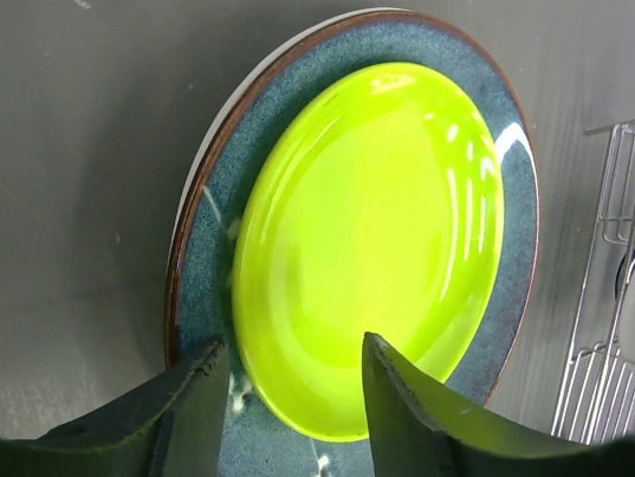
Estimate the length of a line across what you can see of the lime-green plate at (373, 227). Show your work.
True size ≈ 14.4 cm
Edges: (321, 438), (414, 65)
Size in the image = √((414 - 321)² + (438 - 65)²) = 384 px
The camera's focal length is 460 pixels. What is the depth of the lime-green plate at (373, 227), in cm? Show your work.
Distance from the camera = focal length × true size / size in the image = 460 × 14.4 / 384 = 17.2 cm
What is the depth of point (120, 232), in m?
0.156
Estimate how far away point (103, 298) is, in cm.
15.7
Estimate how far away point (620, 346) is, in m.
0.328
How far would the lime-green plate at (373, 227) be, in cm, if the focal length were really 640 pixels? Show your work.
Distance from the camera = focal length × true size / size in the image = 640 × 14.4 / 384 = 24.0 cm
